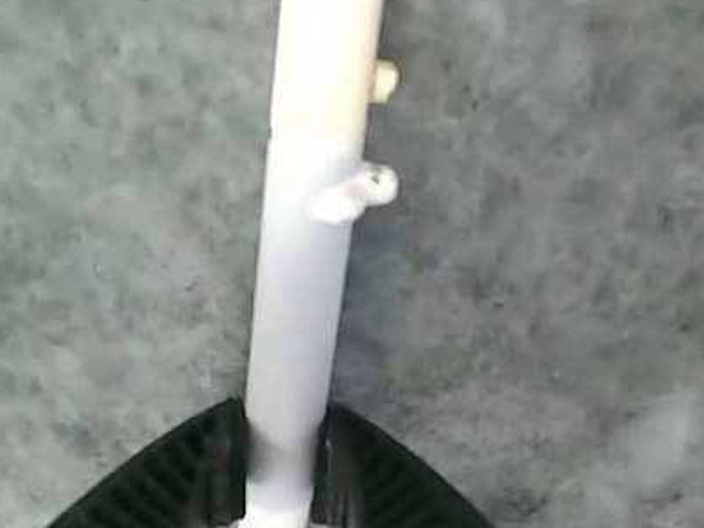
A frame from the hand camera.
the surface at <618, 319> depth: 115 mm
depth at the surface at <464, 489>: 126 mm
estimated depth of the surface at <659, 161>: 108 mm
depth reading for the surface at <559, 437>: 122 mm
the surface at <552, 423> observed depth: 121 mm
